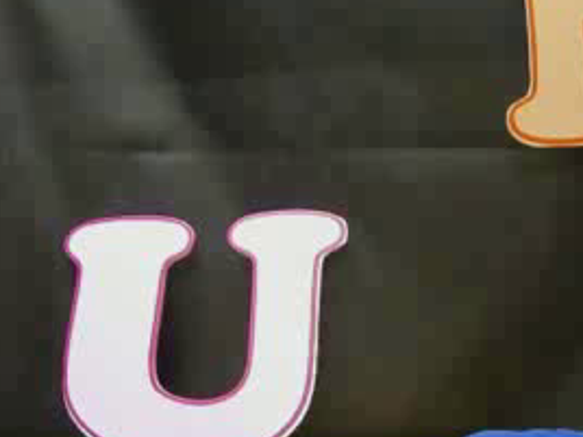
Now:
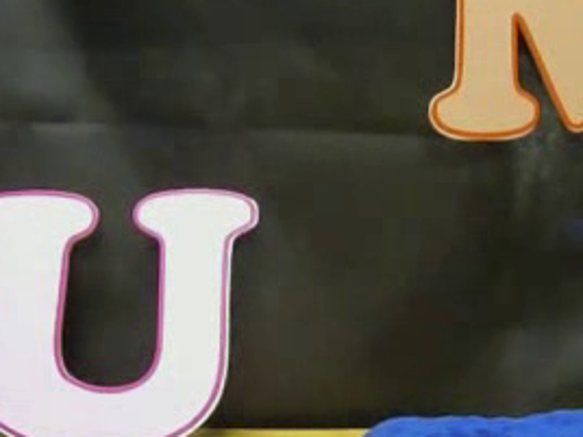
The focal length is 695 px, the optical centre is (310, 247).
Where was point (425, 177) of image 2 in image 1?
[512, 188]
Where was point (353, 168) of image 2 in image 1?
[440, 183]
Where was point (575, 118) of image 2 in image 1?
out of view
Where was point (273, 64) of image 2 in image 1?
[356, 84]
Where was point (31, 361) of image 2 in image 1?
[127, 376]
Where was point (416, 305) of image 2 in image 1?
[511, 318]
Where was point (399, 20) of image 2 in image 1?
[474, 35]
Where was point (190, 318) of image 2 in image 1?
[280, 333]
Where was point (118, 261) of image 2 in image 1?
[213, 280]
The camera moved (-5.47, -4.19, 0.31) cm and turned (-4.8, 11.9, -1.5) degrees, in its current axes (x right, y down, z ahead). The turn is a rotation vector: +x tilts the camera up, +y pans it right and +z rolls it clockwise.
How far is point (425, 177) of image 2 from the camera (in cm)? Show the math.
Same point in image 1: (512, 188)
Lens distortion: too large to triangulate
Depth ≈ 71.5 cm
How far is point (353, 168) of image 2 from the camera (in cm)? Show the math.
Same point in image 1: (440, 183)
Lens distortion: too large to triangulate
Depth ≈ 71.1 cm
